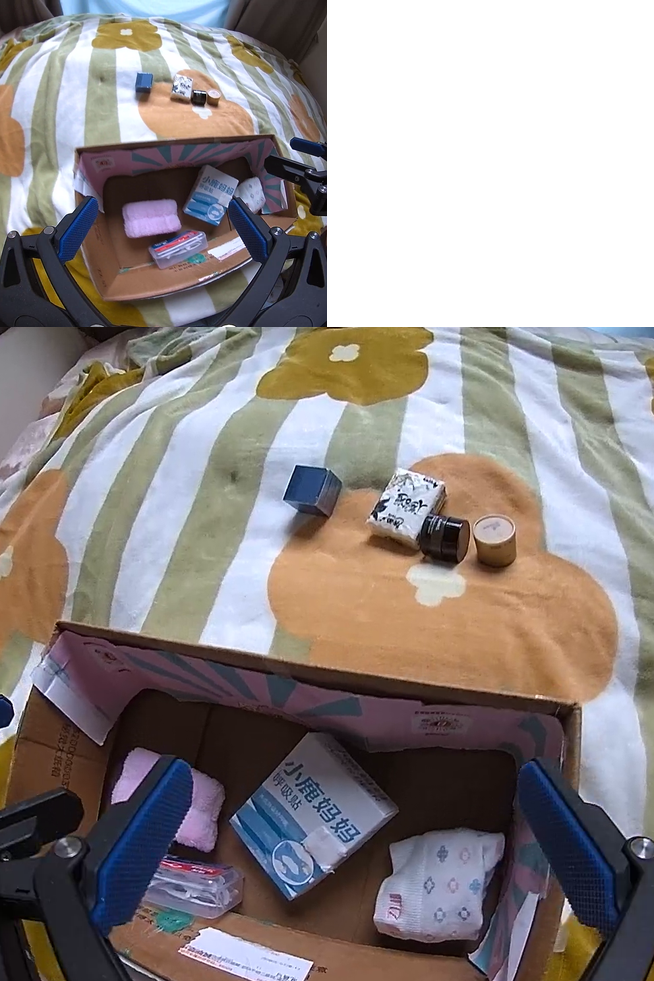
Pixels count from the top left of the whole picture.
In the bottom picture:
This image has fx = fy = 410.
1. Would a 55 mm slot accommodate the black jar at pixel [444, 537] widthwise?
yes
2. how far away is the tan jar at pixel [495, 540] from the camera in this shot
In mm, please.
282
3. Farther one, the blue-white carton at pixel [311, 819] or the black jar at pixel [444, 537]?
black jar
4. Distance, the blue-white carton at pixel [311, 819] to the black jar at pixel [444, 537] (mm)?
219
